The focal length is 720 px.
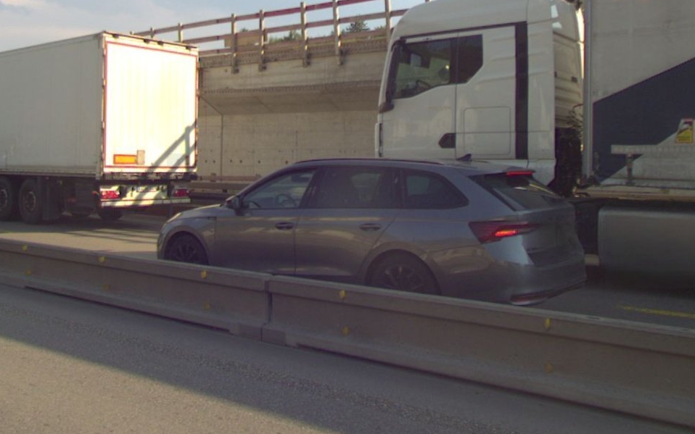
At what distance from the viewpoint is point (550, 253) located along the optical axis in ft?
17.8

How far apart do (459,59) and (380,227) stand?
3.69 metres

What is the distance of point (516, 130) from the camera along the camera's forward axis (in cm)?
871

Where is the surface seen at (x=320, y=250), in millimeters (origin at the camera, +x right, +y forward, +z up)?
(-248, 6544, -291)

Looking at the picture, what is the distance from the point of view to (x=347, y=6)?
716 inches

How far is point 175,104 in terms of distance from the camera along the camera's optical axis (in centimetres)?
1497

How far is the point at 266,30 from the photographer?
19.9 m

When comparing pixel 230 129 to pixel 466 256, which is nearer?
pixel 466 256

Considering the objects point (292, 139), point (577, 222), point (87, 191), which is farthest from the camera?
point (292, 139)

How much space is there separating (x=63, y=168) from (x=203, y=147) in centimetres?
302

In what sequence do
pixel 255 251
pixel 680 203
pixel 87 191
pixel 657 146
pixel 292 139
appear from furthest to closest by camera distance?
pixel 292 139, pixel 87 191, pixel 680 203, pixel 657 146, pixel 255 251

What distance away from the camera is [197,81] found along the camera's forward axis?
15462 millimetres

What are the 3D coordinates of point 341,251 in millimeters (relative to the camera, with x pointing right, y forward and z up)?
(-60, 6385, -284)

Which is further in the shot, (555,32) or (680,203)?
(680,203)

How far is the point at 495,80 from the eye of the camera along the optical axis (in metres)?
8.83

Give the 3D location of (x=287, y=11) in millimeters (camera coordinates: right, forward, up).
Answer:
(-1640, 19416, 5476)

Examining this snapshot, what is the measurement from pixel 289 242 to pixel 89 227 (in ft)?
35.5

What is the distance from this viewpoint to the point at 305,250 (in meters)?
6.61

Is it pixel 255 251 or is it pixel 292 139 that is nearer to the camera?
pixel 255 251

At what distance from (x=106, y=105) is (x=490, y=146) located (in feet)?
26.8

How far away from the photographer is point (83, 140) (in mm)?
14287

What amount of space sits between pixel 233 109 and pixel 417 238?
1685 cm

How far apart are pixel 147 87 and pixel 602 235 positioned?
10.7 metres
